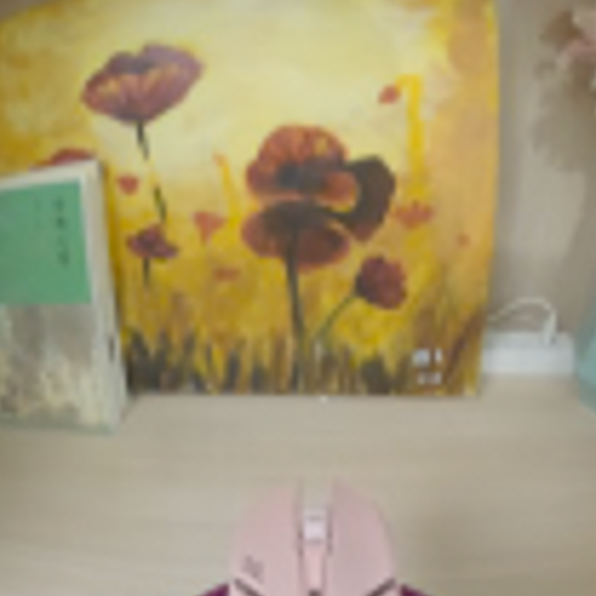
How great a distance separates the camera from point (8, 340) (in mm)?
420

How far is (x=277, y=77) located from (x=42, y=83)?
215mm

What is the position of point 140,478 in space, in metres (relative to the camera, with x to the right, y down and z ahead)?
(-0.135, 0.148, 0.390)

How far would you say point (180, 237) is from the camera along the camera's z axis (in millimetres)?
423

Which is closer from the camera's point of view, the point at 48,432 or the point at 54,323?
the point at 54,323

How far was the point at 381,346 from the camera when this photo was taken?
43.8cm

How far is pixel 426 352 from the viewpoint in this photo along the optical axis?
436 mm

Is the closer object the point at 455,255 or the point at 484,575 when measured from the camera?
the point at 484,575

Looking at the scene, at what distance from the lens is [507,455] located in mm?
396

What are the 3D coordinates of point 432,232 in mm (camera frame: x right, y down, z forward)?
(109, -57, 402)

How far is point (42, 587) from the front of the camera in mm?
293

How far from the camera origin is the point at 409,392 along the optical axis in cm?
45.0

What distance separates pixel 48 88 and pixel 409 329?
39.5 cm

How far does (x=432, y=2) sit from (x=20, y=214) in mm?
380

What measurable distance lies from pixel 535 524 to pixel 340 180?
314 millimetres

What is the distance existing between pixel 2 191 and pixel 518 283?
51.8 cm

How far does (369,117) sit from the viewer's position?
37.8cm

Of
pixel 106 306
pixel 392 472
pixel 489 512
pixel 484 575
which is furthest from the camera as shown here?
pixel 106 306

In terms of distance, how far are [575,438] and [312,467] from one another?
25.2cm

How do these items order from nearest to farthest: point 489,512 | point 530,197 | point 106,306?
point 489,512 < point 106,306 < point 530,197

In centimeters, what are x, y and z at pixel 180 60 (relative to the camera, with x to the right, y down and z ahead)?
(-9.5, -20.1, 37.4)

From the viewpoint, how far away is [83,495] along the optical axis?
14.73 inches

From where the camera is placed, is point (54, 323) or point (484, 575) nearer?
point (484, 575)
